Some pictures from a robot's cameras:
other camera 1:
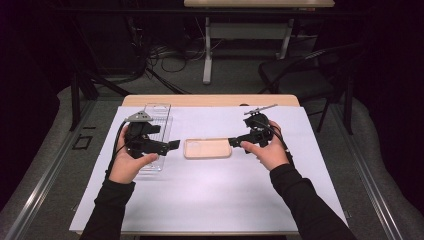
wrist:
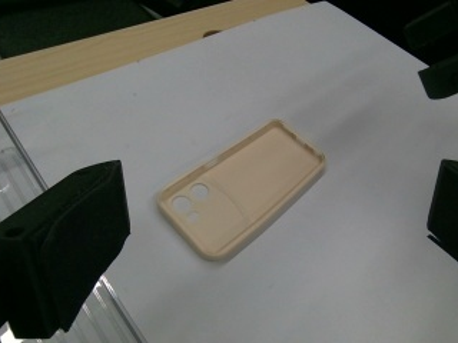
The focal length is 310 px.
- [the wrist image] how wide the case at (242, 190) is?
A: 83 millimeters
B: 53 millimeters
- A
